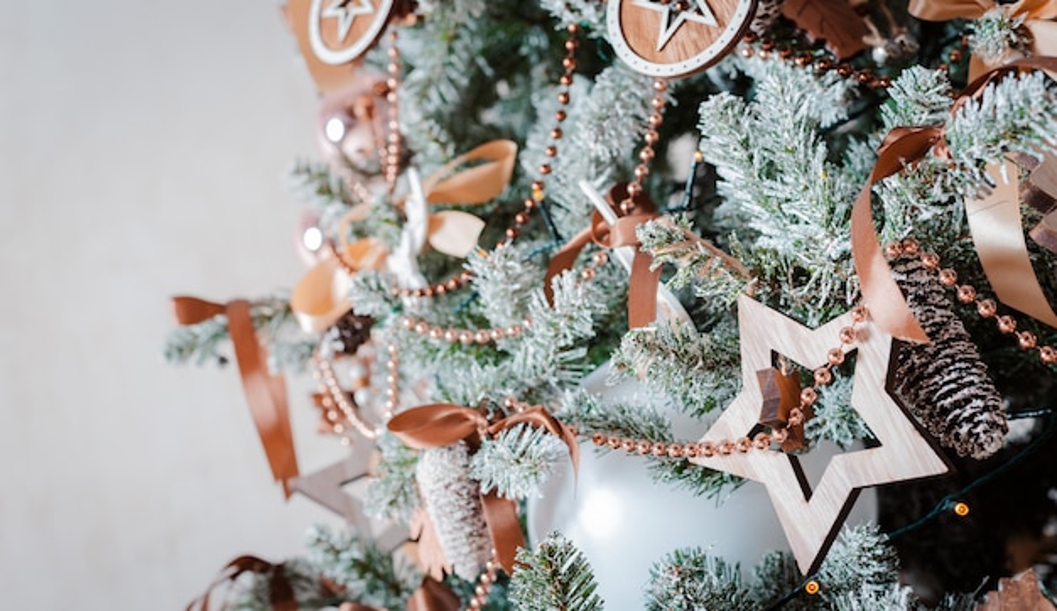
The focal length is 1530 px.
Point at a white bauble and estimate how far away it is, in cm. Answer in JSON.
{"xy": [657, 512], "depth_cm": 69.2}
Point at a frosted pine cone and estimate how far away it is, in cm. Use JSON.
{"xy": [946, 372], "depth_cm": 59.7}
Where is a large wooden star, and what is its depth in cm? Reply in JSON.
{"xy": [843, 468], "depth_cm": 61.3}
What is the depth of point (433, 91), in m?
0.91
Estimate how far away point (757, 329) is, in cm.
63.0
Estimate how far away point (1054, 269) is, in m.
0.65
